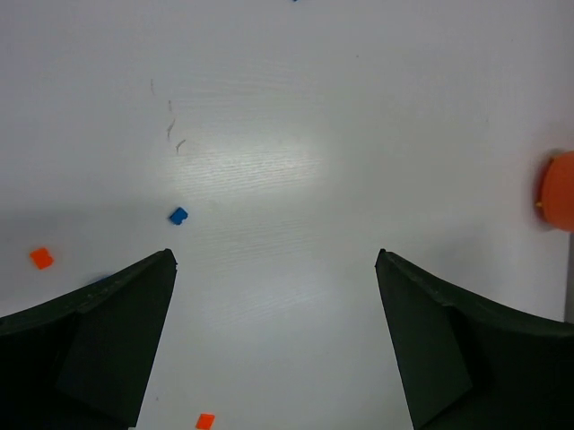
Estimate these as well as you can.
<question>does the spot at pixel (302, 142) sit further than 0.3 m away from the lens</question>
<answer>yep</answer>
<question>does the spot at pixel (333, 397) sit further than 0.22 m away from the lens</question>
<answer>yep</answer>
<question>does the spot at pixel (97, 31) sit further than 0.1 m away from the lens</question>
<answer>yep</answer>
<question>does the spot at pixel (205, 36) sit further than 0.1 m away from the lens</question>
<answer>yep</answer>
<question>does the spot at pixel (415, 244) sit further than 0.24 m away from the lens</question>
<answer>yep</answer>
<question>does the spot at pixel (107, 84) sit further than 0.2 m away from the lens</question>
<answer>yep</answer>
